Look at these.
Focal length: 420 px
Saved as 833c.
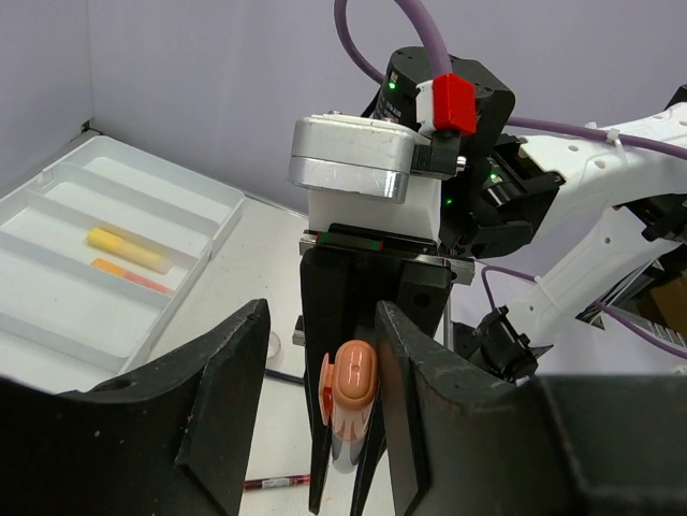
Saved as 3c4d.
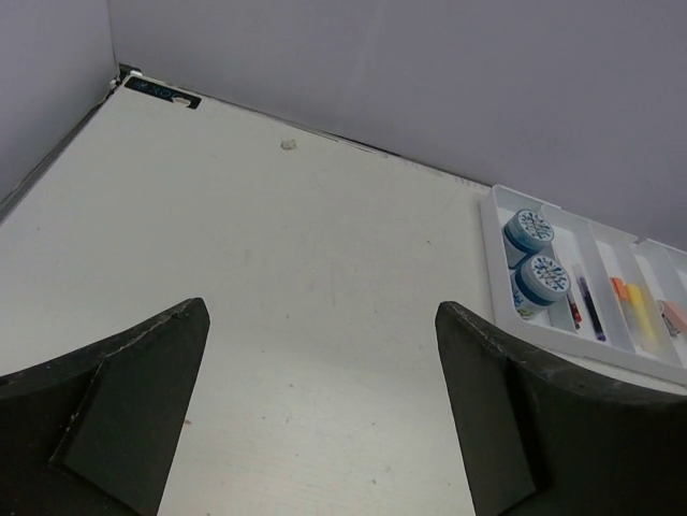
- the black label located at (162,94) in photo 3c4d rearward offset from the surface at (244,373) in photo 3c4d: 8.6 in
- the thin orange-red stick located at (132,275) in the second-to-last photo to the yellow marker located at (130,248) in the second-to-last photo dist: 1.8 in
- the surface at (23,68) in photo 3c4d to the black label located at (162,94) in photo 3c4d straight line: 7.8 in
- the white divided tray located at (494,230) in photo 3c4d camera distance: 25.6 in
